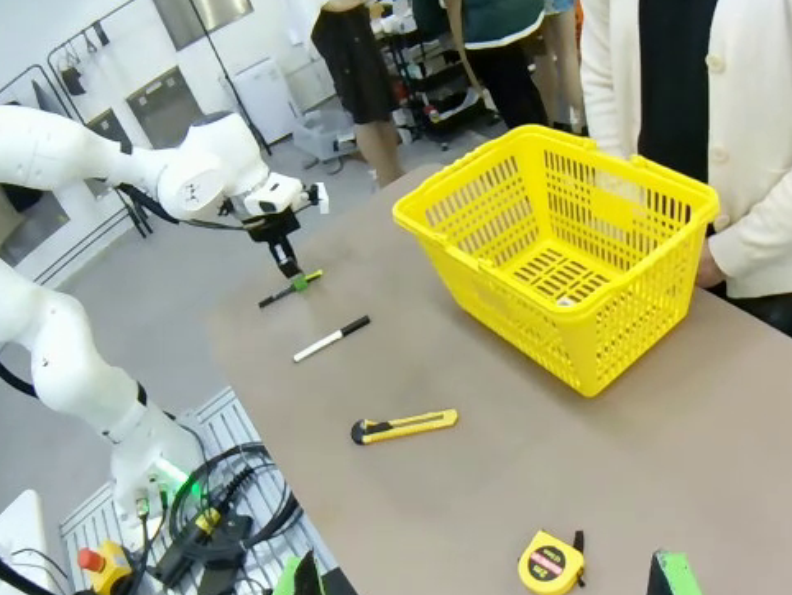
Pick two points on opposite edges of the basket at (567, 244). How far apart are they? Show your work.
Actual size ~ 27.1 cm
Opposite edges: (492, 327), (614, 158)
Size in the image = sqrt((614 - 492)**2 + (327 - 158)**2) = 208 px
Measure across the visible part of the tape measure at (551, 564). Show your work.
Actual size ~ 6.6 cm
Opposite edges: (518, 564), (584, 564)
Size in the image = 584 - 518 = 66 px
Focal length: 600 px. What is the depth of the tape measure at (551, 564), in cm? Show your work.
Distance from the camera = focal length * actual size / size in the image = 600 * 6.6 / 66 = 60.0 cm
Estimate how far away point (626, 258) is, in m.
0.797
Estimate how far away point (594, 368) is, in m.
0.656
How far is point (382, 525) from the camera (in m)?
0.683
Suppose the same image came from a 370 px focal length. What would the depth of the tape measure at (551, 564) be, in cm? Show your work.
Distance from the camera = focal length * actual size / size in the image = 370 * 6.6 / 66 = 37.0 cm
